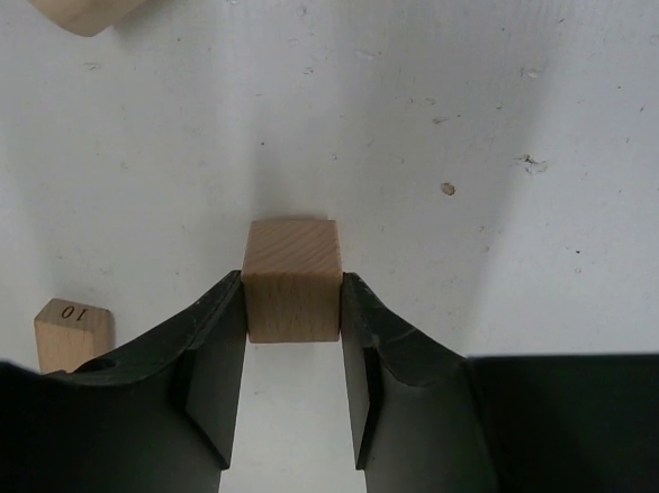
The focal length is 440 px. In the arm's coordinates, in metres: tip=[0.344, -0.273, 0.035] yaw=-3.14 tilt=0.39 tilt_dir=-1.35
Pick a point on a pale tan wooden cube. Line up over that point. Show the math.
Pale tan wooden cube: at (292, 255)
Where the gripper would land: (294, 277)
Error right in the image ~ 0.001 m
Error up in the image ~ 0.013 m
Image right, in the arm's axes = (cos(yaw), sin(yaw)) = (cos(-3.14), sin(-3.14)) = (-1.000, -0.002)
Image up, in the arm's axes = (-sin(yaw), cos(yaw)) = (0.002, -1.000)
Move = error right * image right + error up * image up = 0.001 * (-1.000, -0.002) + 0.013 * (0.002, -1.000) = (-0.001, -0.013) m
New position = tip + move = (0.344, -0.273) + (-0.001, -0.013) = (0.343, -0.286) m
Length of the move = sqrt((-0.001)**2 + (-0.013)**2) = 0.013 m
Lined up already (within 0.02 m)? 0.013 < 0.02, so yes
